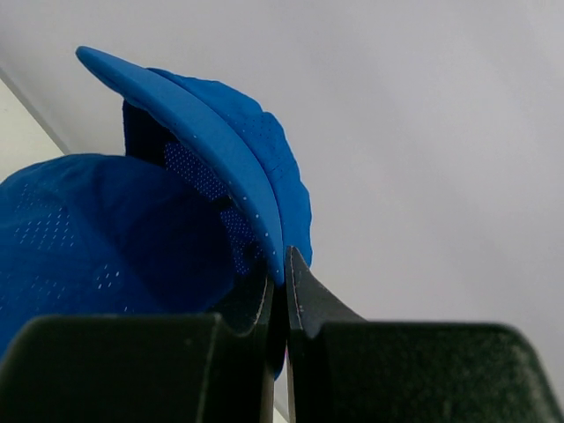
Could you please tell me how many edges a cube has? A cube has twelve edges.
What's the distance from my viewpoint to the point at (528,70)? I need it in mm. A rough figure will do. 386
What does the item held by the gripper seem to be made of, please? Fabric, partly mesh-like.
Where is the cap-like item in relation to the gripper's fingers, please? Held between the gripper's fingers.
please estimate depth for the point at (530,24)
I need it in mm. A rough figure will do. 374
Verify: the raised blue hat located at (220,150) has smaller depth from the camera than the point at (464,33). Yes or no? yes
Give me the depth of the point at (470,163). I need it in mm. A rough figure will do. 424
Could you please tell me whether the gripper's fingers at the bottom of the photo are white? No, they're black.
